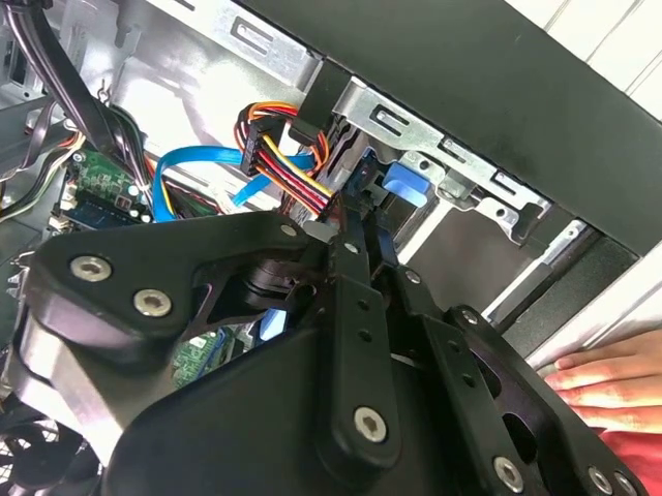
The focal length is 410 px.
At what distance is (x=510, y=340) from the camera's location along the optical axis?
0.166m

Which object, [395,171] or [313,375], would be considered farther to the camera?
[395,171]

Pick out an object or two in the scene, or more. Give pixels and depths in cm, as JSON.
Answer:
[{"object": "disk", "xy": [405, 190], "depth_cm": 14.8}, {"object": "case", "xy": [465, 62], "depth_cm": 11.5}]

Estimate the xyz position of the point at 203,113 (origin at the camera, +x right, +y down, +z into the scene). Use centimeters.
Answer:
(-9.1, -9.5, 29.4)

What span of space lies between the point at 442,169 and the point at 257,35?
75 mm

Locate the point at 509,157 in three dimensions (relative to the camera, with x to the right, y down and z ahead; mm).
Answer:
(57, -28, 129)

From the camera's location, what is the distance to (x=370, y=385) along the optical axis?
0.072m

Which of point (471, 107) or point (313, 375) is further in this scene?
point (471, 107)

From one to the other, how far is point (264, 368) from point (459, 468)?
38 millimetres

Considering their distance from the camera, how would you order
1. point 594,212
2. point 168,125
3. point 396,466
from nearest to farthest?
point 396,466 < point 594,212 < point 168,125

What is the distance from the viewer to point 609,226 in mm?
140

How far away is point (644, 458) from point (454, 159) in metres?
0.632

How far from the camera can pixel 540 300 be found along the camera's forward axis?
6.14 inches

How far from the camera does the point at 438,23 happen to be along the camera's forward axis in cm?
11.1

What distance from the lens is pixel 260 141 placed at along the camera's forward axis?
153 millimetres

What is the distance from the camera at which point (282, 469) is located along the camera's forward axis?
60 mm

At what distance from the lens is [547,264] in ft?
0.507
